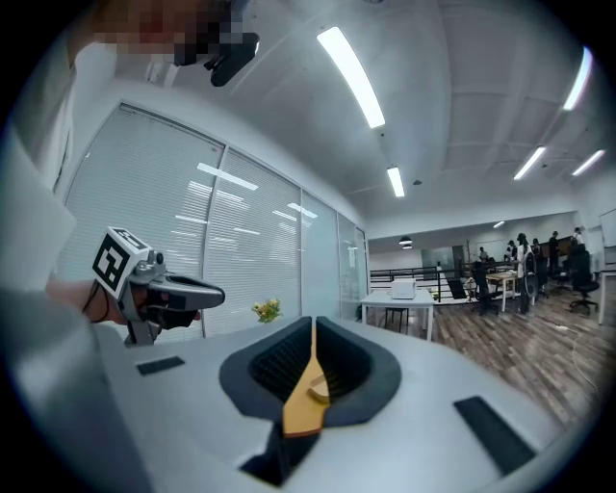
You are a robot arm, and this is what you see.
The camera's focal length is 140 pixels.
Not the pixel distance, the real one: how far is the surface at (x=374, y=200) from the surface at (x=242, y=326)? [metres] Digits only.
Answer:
4.94
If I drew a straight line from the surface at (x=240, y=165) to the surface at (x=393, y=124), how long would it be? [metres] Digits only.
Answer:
2.78
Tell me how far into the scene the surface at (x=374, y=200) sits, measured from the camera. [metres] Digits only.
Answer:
4.56
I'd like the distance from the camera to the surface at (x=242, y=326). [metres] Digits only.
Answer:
1.10
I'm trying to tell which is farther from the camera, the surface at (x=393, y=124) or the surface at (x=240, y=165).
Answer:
surface at (x=393, y=124)
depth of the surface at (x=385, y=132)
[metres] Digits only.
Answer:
2.25
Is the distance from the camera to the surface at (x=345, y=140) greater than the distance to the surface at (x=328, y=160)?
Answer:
Nope.
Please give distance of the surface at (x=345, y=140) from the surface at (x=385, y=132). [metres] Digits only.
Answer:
0.83
